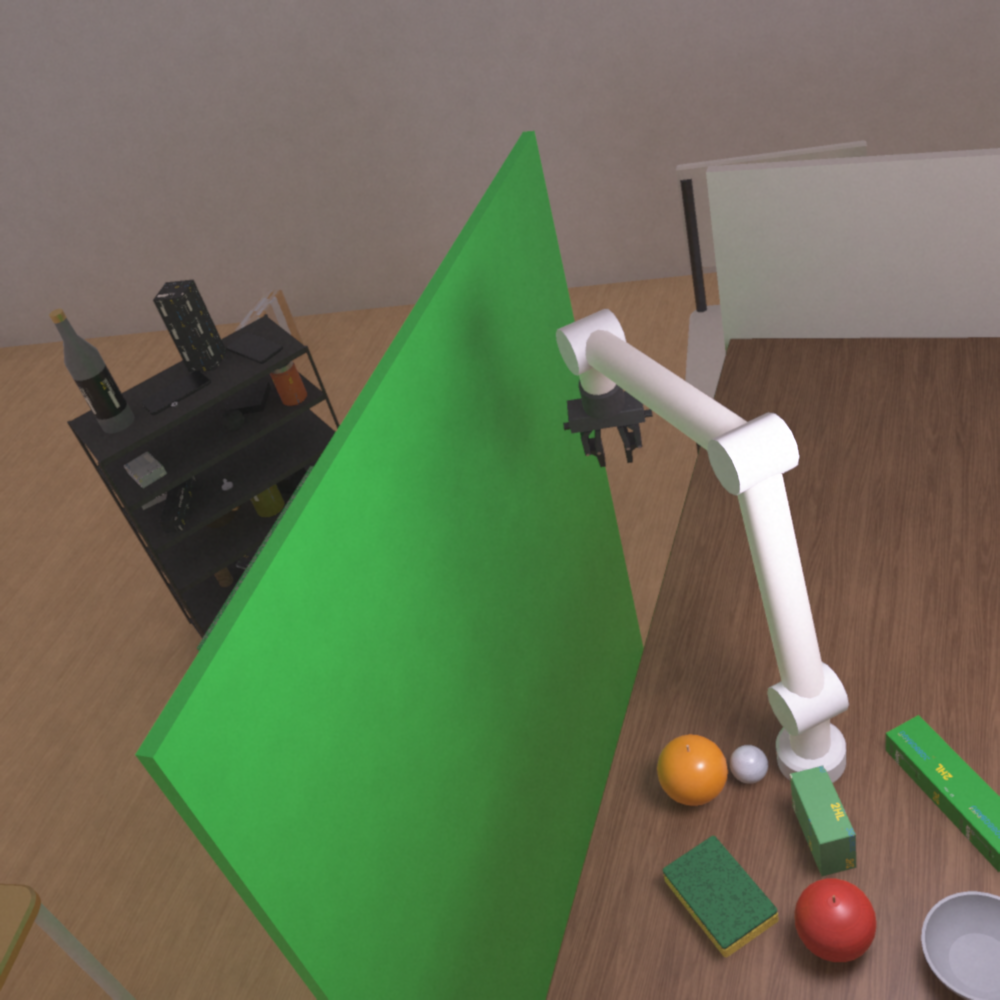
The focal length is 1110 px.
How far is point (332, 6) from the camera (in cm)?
337.1
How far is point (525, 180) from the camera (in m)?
1.773
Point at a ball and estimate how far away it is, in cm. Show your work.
Pixel: (748, 764)
Edge pixels: (735, 750), (762, 777)
Span in pixels = sqrt((762 - 735)^2 + (777 - 750)^2) = 38 px
Real span ≈ 4.1 cm
Depth = focal length * real span / span in pixels = 1110 * 4.1 / 38 = 119.8 cm
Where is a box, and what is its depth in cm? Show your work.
Pixel: (823, 821)
Edge pixels: (803, 770), (844, 870)
Span in pixels = sqrt((844 - 803)^2 + (870 - 770)^2) = 108 px
Real span ≈ 10.9 cm
Depth = focal length * real span / span in pixels = 1110 * 10.9 / 108 = 112.0 cm
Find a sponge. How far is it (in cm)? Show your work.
Pixel: (720, 896)
Edge pixels: (688, 852), (754, 937)
Span in pixels = sqrt((754 - 688)^2 + (937 - 852)^2) = 108 px
Real span ≈ 11.0 cm
Depth = focal length * real span / span in pixels = 1110 * 11.0 / 108 = 113.1 cm
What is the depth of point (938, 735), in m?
1.239
